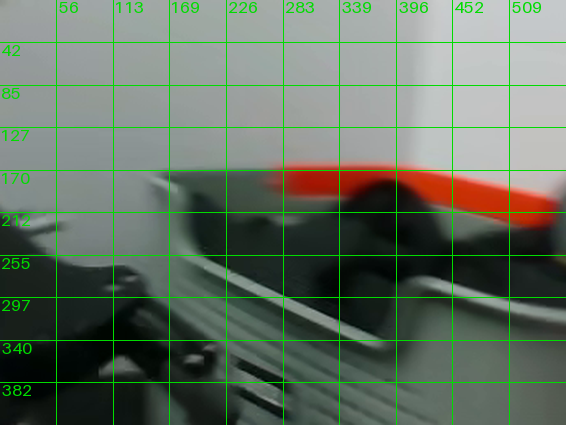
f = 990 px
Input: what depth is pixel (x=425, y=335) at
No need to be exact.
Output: 17 inches.
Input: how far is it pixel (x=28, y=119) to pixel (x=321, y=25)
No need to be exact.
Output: 10 inches.
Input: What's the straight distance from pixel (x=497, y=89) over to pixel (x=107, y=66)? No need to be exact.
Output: 12 inches.
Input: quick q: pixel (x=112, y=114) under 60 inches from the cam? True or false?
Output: True.
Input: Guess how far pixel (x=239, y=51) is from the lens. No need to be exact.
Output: 32 inches.
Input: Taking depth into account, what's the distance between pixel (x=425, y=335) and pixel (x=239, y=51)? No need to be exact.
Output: 17 inches.
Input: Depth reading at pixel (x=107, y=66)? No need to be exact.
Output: 30 inches.
